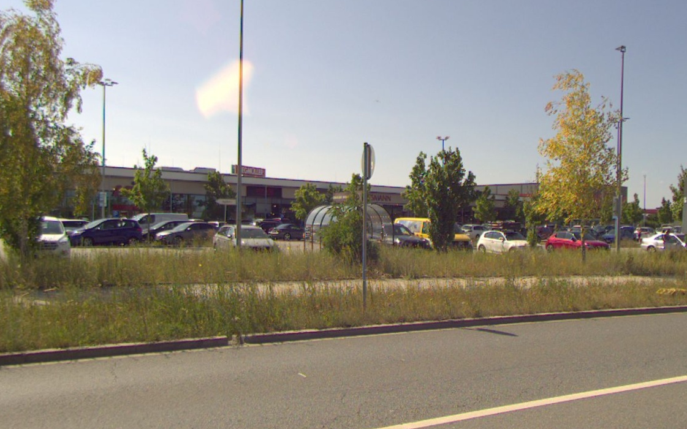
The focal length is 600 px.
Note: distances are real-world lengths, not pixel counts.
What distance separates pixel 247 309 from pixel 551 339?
4.18 meters

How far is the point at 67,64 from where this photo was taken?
1367cm

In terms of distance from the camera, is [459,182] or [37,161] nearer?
[37,161]

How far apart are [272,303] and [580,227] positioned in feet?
48.0

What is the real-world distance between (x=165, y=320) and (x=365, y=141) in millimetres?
4559

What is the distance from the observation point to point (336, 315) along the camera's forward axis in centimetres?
873

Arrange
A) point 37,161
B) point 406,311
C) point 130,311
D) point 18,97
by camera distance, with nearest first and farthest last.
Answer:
point 130,311 → point 406,311 → point 18,97 → point 37,161

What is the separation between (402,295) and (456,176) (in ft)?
54.5

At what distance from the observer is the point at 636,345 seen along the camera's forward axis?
7.58 m

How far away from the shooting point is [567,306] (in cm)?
1086

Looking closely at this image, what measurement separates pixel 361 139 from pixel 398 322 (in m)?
3.26

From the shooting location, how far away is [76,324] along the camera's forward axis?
7.20 meters

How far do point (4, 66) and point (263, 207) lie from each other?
5741cm

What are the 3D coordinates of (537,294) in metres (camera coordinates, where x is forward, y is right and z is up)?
(13.14, 4.26, -1.68)

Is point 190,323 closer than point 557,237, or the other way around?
point 190,323

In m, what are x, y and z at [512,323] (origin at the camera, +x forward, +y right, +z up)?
(9.20, 2.60, -1.62)

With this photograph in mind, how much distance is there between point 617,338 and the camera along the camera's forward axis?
8193 millimetres

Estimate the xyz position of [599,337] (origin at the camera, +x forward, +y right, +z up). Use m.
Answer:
(8.12, 3.46, -1.61)

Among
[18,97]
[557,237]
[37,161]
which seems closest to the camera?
[18,97]

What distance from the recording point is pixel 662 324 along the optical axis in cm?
964

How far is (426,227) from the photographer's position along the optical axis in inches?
1032

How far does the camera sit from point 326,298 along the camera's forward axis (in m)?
10.5
